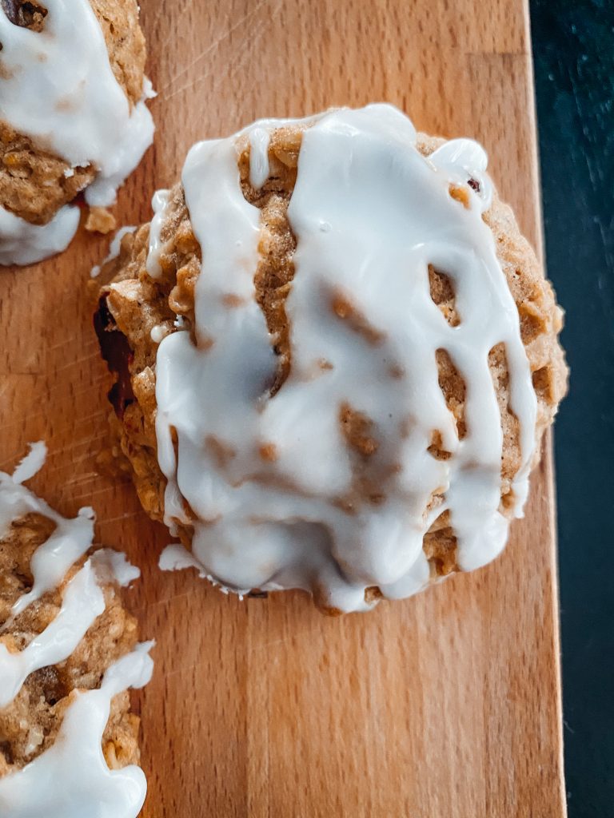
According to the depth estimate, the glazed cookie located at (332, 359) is 16 cm from the camera.
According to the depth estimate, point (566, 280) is 22 cm from the camera.
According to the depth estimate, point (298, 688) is 19 cm from the camera.
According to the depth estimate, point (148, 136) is 19 cm from the camera.
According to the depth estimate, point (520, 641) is 19 cm from the camera.
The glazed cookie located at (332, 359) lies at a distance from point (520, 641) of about 7 cm.
